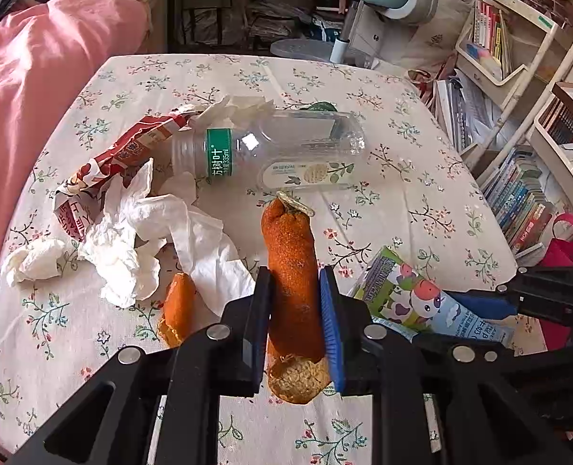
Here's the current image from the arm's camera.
Q1. Could you figure out which of the surface at (x=113, y=180) and the surface at (x=279, y=179) is farther away?
A1. The surface at (x=279, y=179), it's more distant.

Q2. Estimate the real-world distance between the surface at (x=99, y=338) and the surface at (x=89, y=193). Answer in cm. A rough figure will do.
A2. About 11 cm, straight-line.

Q3. For this image, determine the depth of the surface at (x=89, y=193). Answer in cm. A rough figure will do.
A3. Close to 18 cm.

